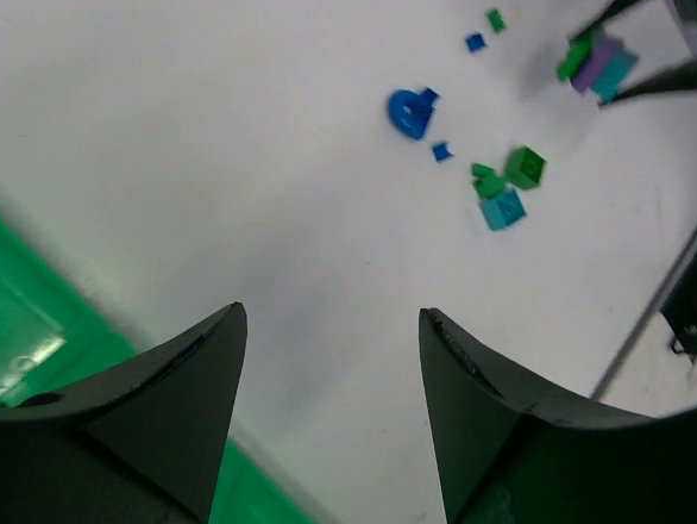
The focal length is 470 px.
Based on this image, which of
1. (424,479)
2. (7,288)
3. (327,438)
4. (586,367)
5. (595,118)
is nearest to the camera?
(7,288)

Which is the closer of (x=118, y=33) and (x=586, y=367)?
(x=118, y=33)

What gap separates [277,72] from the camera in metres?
0.38

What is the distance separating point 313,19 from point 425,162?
0.518 feet

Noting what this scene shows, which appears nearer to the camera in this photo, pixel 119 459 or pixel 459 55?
pixel 119 459

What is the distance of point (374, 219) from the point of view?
15.91 inches

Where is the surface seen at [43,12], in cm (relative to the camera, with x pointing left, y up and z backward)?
(20.5, 16.8, -30.9)

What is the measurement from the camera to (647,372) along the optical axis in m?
0.54

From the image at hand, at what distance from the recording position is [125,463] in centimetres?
7.4

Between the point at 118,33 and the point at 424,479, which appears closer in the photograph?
the point at 118,33

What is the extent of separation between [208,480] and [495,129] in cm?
44.7

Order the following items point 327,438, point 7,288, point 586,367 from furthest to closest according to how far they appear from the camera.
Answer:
point 586,367 > point 327,438 > point 7,288

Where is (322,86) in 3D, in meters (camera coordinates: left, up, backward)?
(0.022, 0.149, -0.395)

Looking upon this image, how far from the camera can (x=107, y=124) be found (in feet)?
1.05

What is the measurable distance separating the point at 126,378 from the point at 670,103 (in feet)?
2.45

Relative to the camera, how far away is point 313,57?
393 mm

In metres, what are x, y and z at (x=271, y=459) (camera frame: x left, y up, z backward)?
(0.058, -0.148, -0.349)

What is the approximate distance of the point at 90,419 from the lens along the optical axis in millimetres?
64

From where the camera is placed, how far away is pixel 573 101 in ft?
1.75

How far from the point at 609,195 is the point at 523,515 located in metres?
0.57

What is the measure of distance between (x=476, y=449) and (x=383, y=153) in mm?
353

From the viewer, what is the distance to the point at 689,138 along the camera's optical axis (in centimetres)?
62.8

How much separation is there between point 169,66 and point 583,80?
0.34m
